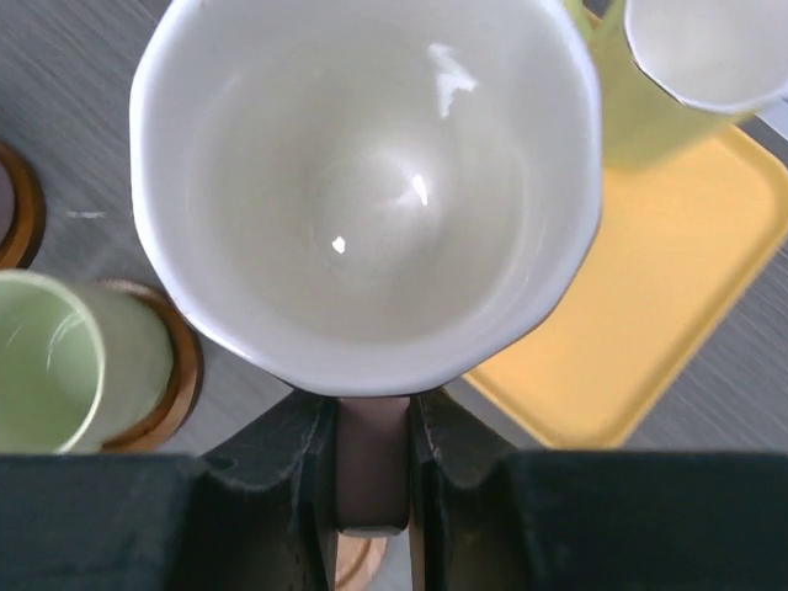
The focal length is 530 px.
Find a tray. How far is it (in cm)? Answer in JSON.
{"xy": [699, 214], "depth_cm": 32.6}
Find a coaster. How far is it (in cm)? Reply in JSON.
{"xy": [145, 436], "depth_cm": 31.2}
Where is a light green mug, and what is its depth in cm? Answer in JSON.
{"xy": [40, 363], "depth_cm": 30.1}
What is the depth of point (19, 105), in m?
0.336
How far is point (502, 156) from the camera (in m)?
0.108
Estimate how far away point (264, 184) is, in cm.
11.3
